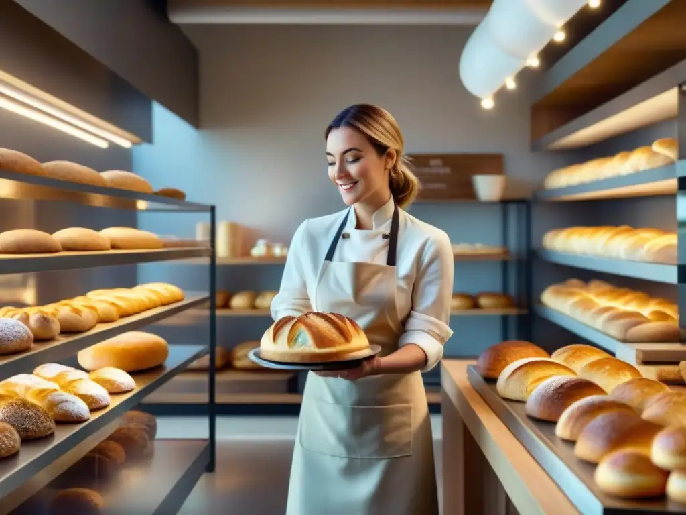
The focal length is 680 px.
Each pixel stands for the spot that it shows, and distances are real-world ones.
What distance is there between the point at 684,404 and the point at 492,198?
335 centimetres

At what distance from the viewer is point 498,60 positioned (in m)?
3.39

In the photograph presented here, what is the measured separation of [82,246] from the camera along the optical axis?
219 centimetres

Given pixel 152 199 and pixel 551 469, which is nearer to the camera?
pixel 551 469

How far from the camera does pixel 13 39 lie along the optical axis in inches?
103

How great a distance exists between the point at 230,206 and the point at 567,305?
2465 millimetres

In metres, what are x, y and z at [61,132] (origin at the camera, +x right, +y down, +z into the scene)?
(-1.40, -0.62, 3.39)

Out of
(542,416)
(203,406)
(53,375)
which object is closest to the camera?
(542,416)

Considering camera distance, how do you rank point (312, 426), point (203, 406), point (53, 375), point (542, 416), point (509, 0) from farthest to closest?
point (203, 406)
point (509, 0)
point (53, 375)
point (312, 426)
point (542, 416)

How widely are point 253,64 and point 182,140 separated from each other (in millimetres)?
751

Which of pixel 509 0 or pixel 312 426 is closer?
pixel 312 426

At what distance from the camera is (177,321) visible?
4.79 m

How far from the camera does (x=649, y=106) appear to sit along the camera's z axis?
300cm

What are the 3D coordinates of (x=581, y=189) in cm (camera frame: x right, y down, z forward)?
(128, -37, 367)

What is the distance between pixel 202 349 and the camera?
3295mm

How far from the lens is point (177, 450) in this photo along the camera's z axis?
321 cm

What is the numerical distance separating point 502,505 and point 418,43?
3.78 m

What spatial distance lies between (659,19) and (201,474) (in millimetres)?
2836

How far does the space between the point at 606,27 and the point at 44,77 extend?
2.46m

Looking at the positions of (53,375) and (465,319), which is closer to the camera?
(53,375)

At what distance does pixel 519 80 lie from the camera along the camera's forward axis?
4.89 meters

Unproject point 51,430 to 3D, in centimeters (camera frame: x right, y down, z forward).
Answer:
(-75, 45, 176)

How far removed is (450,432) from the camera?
210cm
